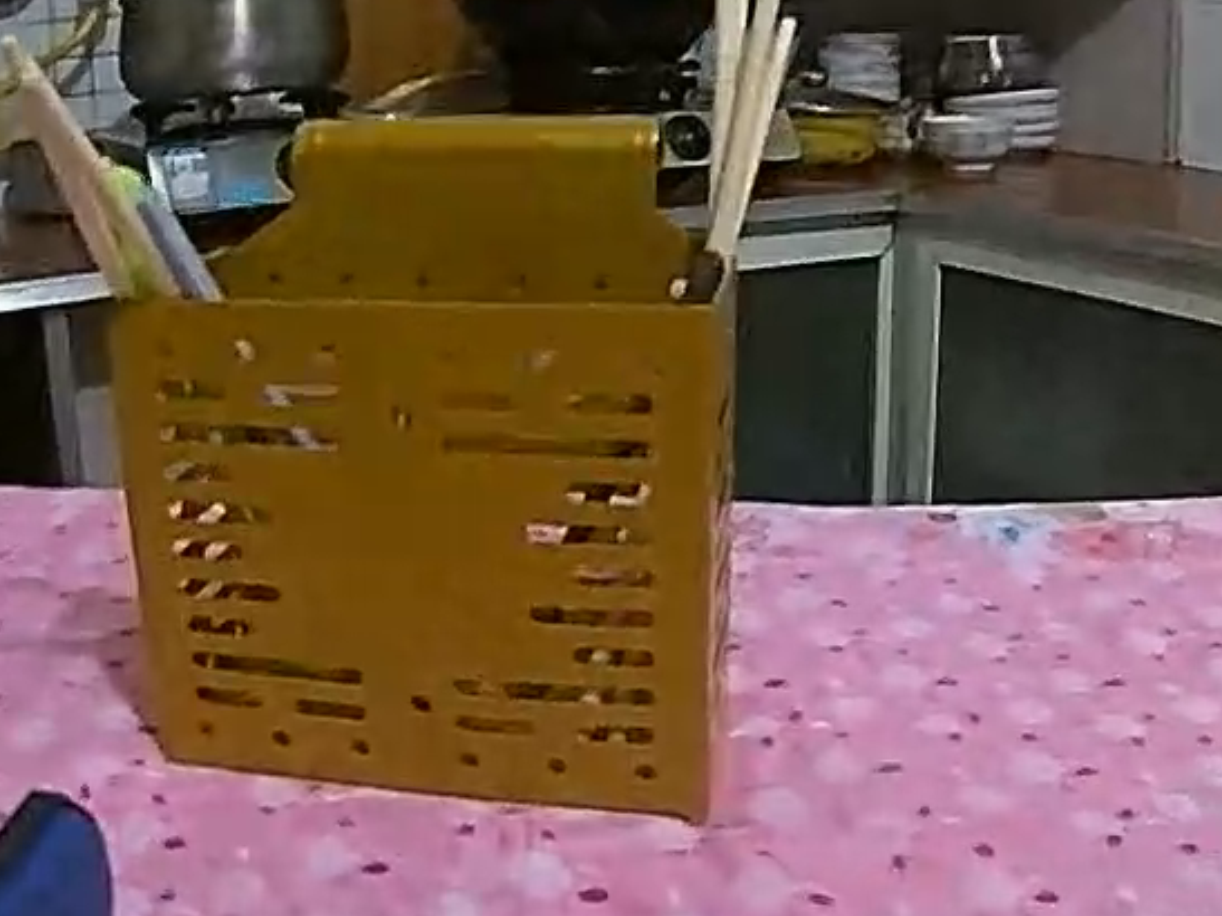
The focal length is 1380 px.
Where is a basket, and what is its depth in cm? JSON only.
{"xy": [432, 481], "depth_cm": 32.3}
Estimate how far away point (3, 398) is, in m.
1.158
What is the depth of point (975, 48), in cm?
194.2
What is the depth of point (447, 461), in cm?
32.1
